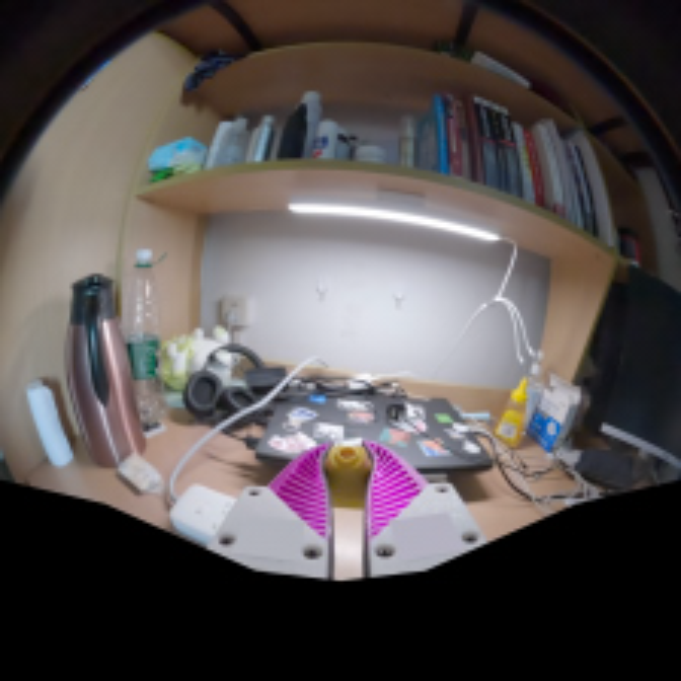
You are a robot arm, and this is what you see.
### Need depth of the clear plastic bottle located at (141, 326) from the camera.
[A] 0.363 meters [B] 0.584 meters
[A]

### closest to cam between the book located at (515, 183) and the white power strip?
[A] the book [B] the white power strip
[B]

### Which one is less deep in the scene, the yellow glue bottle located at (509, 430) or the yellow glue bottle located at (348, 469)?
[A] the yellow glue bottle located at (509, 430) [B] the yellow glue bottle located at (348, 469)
[B]

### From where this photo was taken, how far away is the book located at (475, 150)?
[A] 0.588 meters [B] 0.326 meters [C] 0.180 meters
[B]

